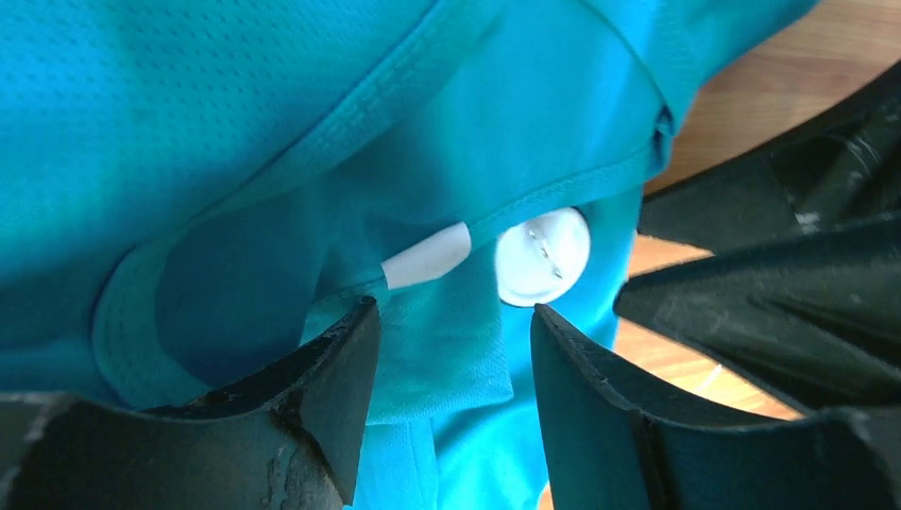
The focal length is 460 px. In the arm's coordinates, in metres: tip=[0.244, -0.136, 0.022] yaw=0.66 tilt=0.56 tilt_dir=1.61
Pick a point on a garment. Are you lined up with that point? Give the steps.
Garment: at (249, 142)
Where the gripper would land: (454, 313)
Gap right in the picture ≈ -0.051 m
Gap up in the picture ≈ 0.063 m
Picture right, in the arm's axes = (cos(yaw), sin(yaw)) = (cos(0.66), sin(0.66)) = (0.790, 0.613)
Picture up, in the arm's axes = (-sin(yaw), cos(yaw)) = (-0.613, 0.790)
Move = gap right × picture right + gap up × picture up = -0.051 × (0.790, 0.613) + 0.063 × (-0.613, 0.790) = (-0.079, 0.019) m
Goal = tip + move = (0.244, -0.136) + (-0.079, 0.019) = (0.165, -0.117) m
Distance to move = √((-0.079)² + 0.019²) = 0.081 m
Lined up (within 0.02 m)? 0.081 ≥ 0.02, so no
